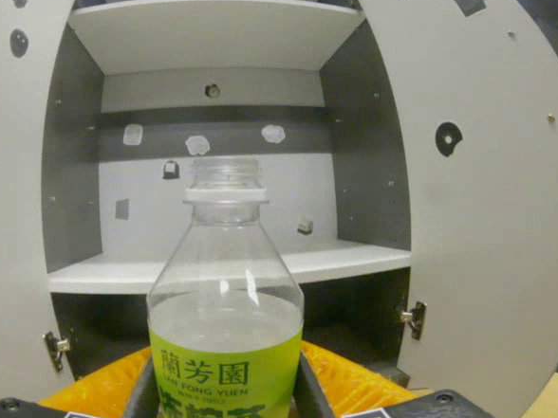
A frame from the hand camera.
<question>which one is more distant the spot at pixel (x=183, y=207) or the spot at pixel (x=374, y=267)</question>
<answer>The spot at pixel (x=183, y=207), I'd say.</answer>
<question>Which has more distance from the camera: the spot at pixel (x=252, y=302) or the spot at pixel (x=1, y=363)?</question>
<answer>That's the spot at pixel (x=1, y=363).</answer>
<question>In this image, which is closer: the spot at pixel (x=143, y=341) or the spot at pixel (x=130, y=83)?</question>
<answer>The spot at pixel (x=143, y=341) is nearer the lens.</answer>
